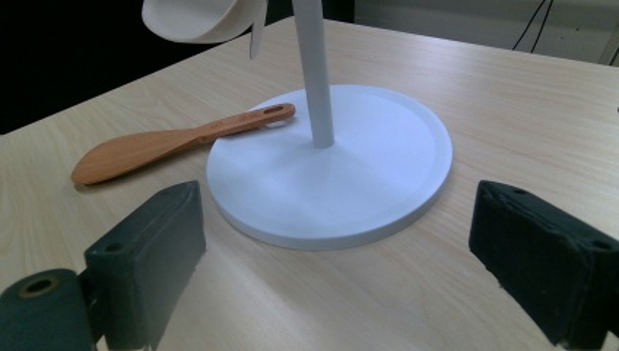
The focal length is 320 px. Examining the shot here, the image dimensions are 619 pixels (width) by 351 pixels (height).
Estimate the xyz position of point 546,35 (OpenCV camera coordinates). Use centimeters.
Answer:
(84.0, -49.1, 111.2)

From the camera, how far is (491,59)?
1.237 ft

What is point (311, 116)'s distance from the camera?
0.849ft

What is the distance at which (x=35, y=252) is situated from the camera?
0.796 feet

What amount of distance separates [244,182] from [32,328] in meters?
0.21

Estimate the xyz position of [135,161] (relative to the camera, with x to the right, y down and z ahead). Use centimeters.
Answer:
(-16.4, -1.3, 29.8)

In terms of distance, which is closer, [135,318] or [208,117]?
[135,318]

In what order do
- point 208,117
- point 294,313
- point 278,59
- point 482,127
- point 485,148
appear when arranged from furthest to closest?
point 278,59 > point 208,117 > point 482,127 > point 485,148 > point 294,313

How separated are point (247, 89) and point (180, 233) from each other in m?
0.35

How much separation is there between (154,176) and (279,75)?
0.704ft

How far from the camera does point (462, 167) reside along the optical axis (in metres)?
0.25

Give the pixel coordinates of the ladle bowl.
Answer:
(197, 18)

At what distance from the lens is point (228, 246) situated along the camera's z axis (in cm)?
22.1

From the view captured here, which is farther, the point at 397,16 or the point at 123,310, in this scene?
the point at 397,16

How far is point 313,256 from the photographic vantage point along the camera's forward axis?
0.21 meters

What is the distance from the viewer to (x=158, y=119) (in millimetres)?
380

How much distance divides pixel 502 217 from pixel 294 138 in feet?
0.73

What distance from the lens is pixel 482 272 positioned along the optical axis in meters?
0.18
